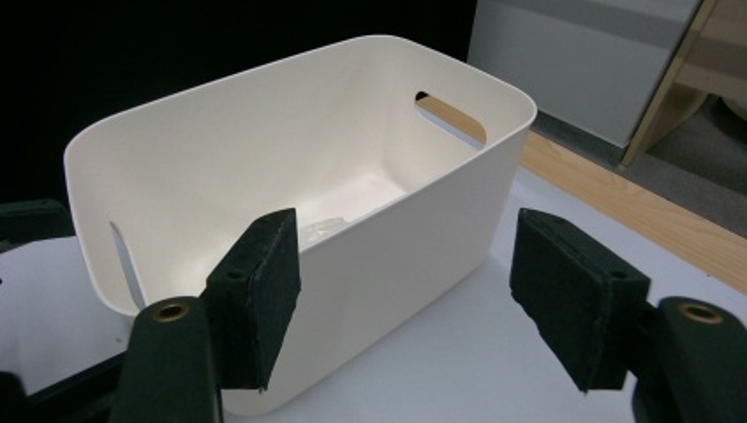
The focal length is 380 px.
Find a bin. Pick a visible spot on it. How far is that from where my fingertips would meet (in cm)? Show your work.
Where the fingertips would meet: at (403, 233), depth ≈ 11.2 cm
Bin: at (291, 150), depth ≈ 34.9 cm
Ahead = object depth - fingertip depth = 34.9 - 11.2 = 23.7 cm
Right of the fingertips ≈ -8.3 cm
Down from the fingertips ≈ -6.1 cm
Distance = sqrt(ahead^2 + right^2 + down^2) = sqrt(23.7^2 + (-8.3)^2 + (-6.1)^2) = 25.8 cm
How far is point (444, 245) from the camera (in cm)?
24.9
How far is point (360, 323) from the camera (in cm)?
23.8
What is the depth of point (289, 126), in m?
0.334
